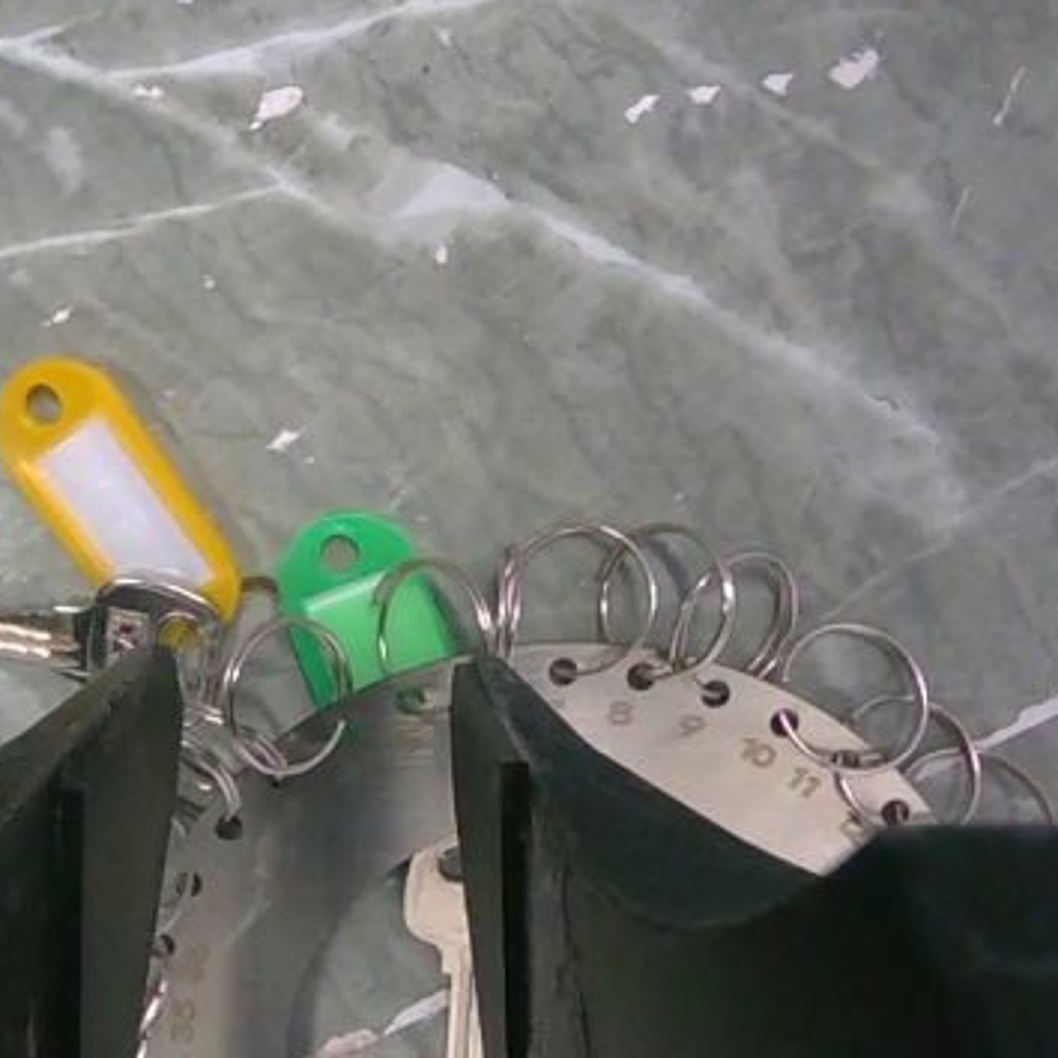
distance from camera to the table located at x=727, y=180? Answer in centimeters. 17.0
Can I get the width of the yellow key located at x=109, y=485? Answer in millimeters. 22
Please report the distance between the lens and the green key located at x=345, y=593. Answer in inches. 7.0
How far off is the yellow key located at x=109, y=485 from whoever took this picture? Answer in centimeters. 17.7
